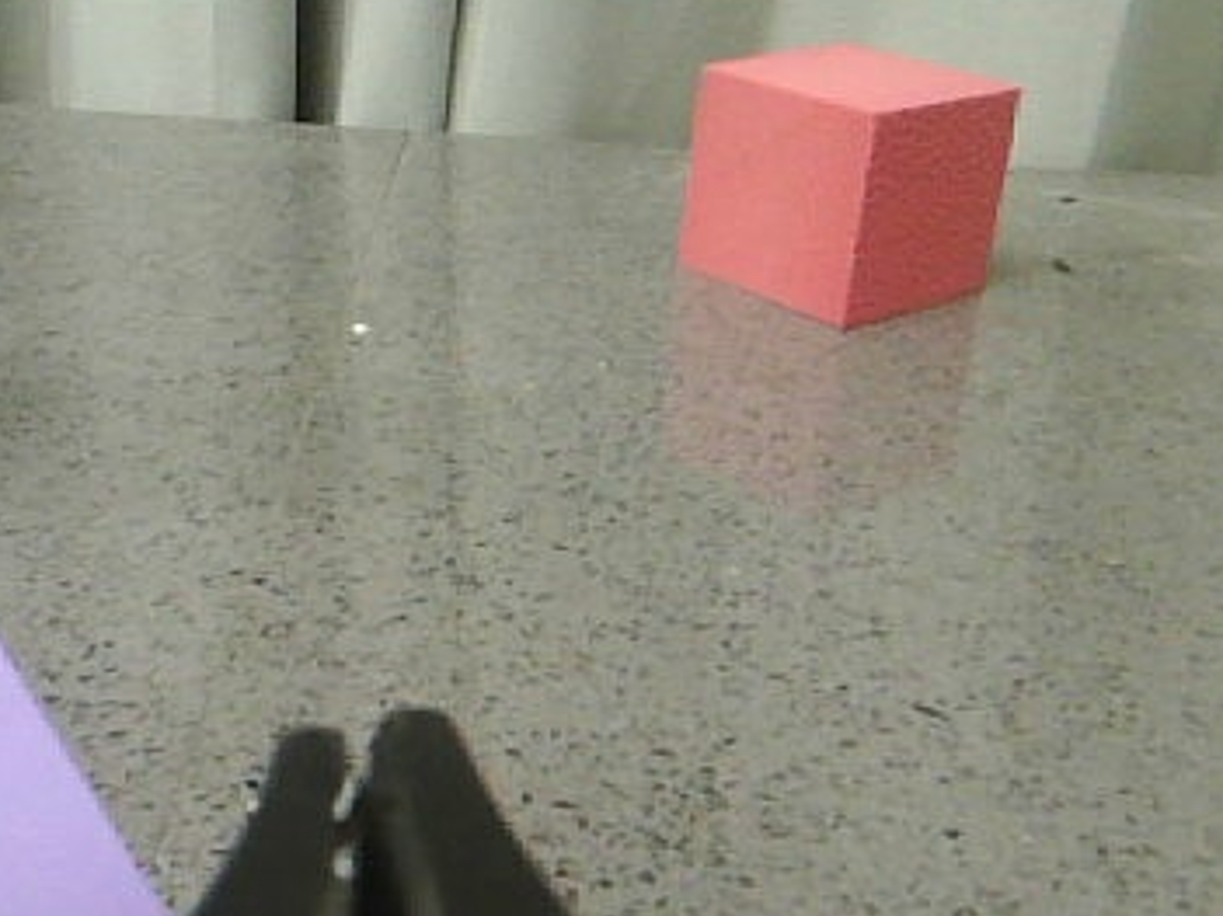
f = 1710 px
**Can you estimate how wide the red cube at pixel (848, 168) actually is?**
8.3cm

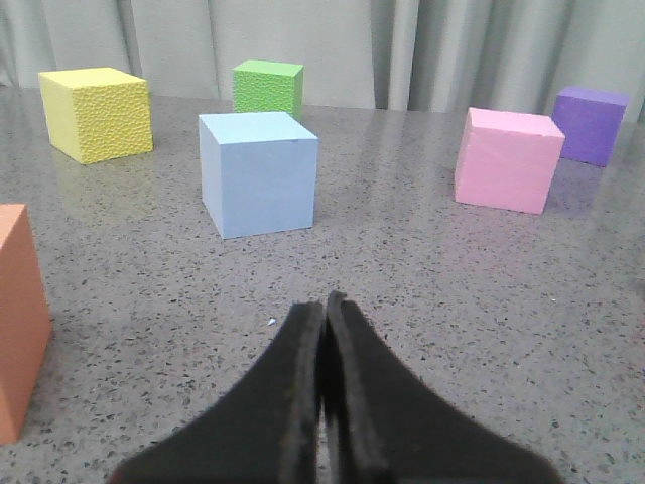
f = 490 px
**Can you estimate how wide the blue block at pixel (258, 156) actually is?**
7.7cm

